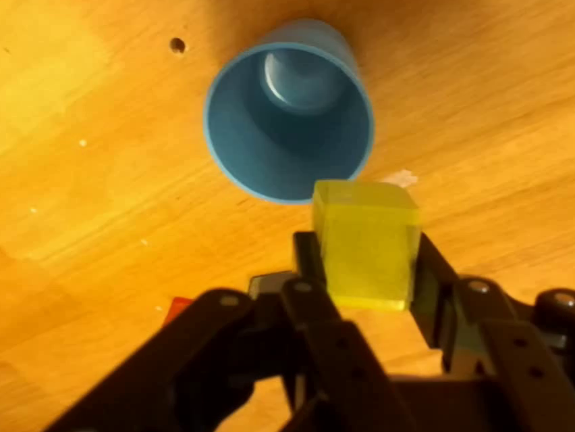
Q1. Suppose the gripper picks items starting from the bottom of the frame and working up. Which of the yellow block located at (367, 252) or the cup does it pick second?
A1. The cup

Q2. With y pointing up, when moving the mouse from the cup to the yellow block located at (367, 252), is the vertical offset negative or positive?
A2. Negative

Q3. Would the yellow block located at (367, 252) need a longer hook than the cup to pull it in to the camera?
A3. No

